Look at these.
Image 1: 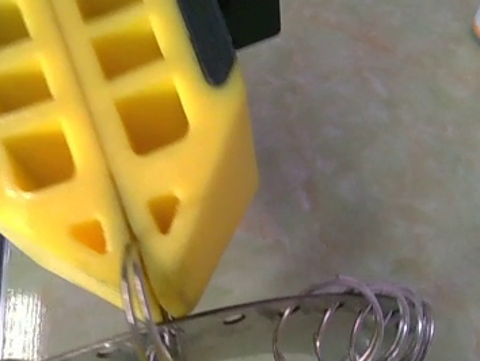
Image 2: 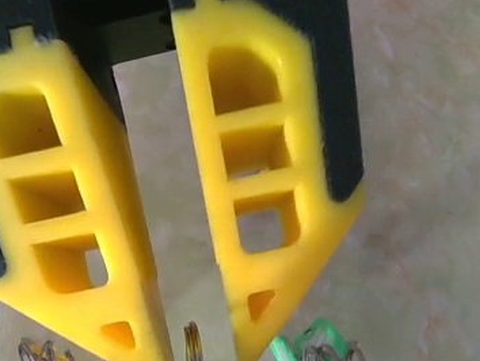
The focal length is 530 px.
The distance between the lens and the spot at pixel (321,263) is 4 in.
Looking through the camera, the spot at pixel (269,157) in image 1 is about 15 in away.
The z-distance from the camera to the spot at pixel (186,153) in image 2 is 13 in.
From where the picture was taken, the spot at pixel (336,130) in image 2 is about 3 in away.
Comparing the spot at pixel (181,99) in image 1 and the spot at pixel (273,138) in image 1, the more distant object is the spot at pixel (273,138) in image 1.
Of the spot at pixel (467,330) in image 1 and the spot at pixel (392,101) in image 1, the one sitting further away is the spot at pixel (392,101) in image 1.
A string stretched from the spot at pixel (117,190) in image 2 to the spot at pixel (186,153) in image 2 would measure 10 in.
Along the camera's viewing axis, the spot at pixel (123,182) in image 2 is 4 in out.
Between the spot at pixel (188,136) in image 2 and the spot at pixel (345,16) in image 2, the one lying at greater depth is the spot at pixel (188,136) in image 2.
